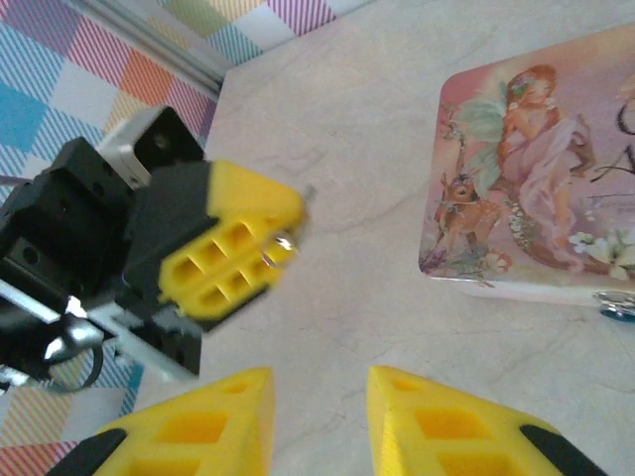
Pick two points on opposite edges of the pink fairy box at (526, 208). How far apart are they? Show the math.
True size ~ 19.0 cm
Edge pixels: (526, 54), (526, 299)
Size in pixels = 299 - 54 = 245 px
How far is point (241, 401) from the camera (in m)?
0.073
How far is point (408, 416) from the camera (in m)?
0.066
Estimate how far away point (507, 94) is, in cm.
29.2
